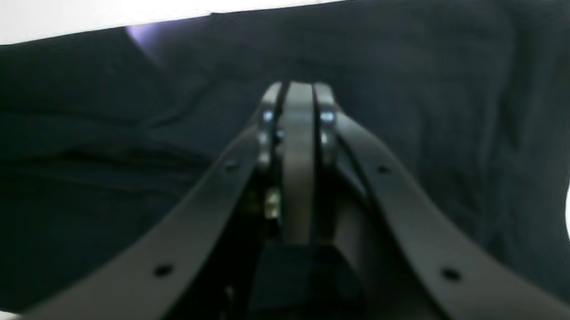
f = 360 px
- If you measured straight from the spot at <3, 126> to the spot at <464, 2> with a ruler, what would you get in centimetres? Roughly is fine. Return JSON.
- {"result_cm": 28}
- Please report the distance between the lens and the spot at <387, 20>. Answer in centimetres. Roughly is fine. Return JSON.
- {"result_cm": 19}
- distance from camera to the spot at <567, 258> in centimetres? Roughly is fine. Return JSON.
- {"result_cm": 18}
- If I drew a straight line from the spot at <547, 155> to the spot at <567, 258>, how long would it be in centimetres? Roughly is fine. Return JSON.
- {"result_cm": 5}
- how far away is the spot at <547, 155> from the camera in this shot
Answer in centimetres. Roughly is fine. Return JSON.
- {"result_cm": 18}
- How far is the spot at <387, 20> from the spot at <406, 132> in centimetres? Roughly is fine. Return JSON.
- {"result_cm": 6}
- Which is nearer in depth, the spot at <3, 126> or the spot at <532, 63>? Return JSON.
- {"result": "spot at <532, 63>"}
- How far away does the spot at <464, 2> sit from the point where this was shot in centimetres? Roughly is fine. Return JSON.
- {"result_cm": 19}
